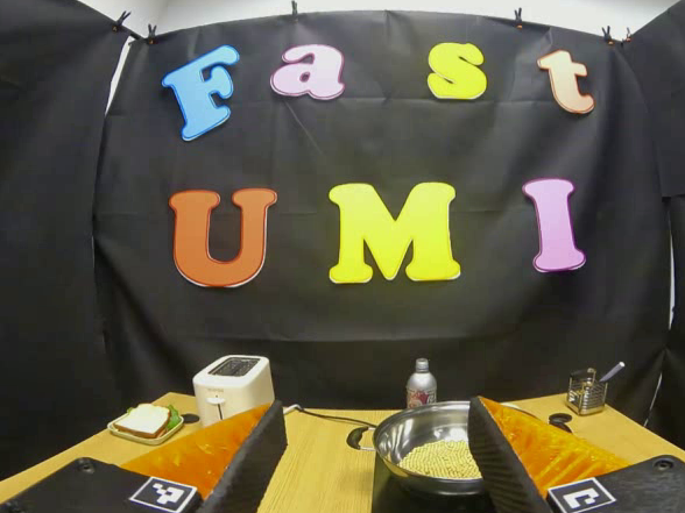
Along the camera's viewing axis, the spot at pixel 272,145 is 92.6 cm out.
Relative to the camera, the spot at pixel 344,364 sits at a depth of 91.6 cm.
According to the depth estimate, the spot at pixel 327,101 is 91.9 cm from the camera.
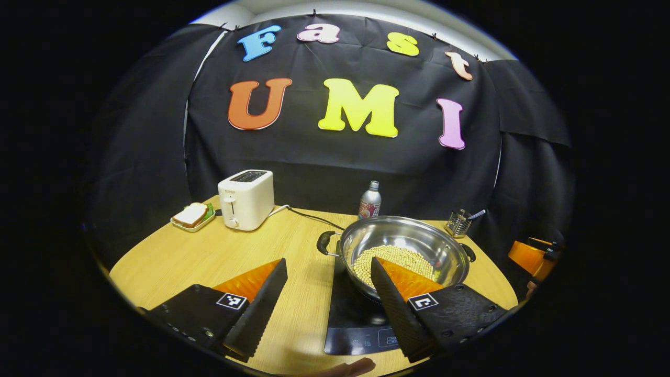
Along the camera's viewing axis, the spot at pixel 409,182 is 72.5 cm out.
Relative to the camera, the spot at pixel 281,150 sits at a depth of 66.9 cm.
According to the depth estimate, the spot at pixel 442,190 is 73.8 cm from the camera.
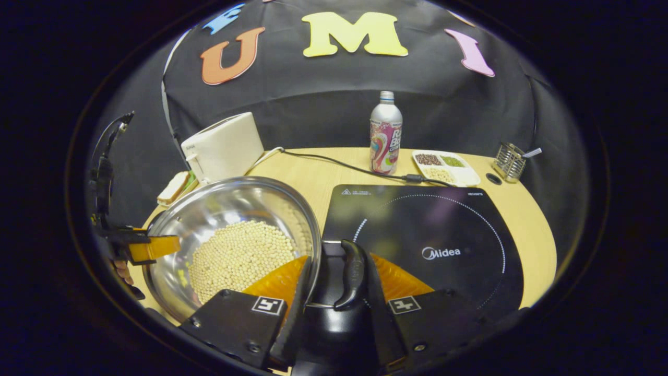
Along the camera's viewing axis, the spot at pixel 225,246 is 19.6 cm out.
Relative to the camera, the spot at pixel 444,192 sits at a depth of 22.9 cm.
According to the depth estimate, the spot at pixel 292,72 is 41.4 cm from the camera.
